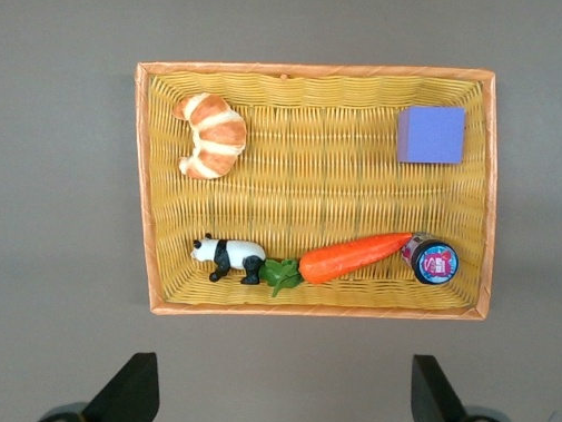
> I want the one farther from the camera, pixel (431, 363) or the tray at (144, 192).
the tray at (144, 192)
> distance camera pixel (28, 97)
21.9 in
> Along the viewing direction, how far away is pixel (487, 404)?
21.9 in
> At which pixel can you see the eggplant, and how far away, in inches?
not in view
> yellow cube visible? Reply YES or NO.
NO
